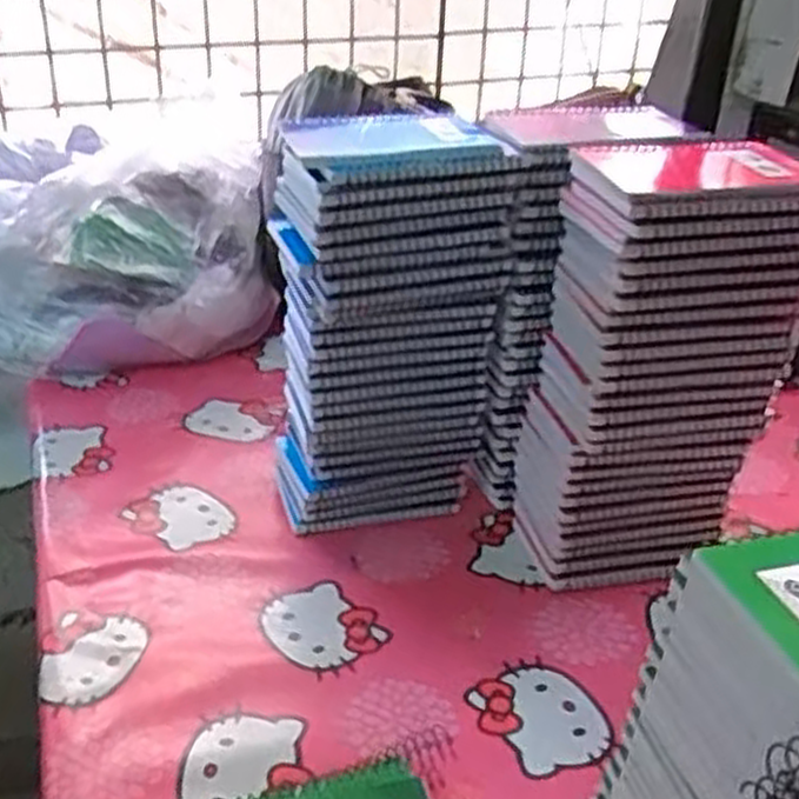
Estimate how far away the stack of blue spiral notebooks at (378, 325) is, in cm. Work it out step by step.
Opposite edges: (391, 114), (391, 522)
Actual span ≈ 29.3 cm
Span in the image = 522 - 114 = 408 px
Focal length ≈ 940 px
Distance = focal length · actual span / span in the image = 940 · 29.3 / 408 = 67.5 cm
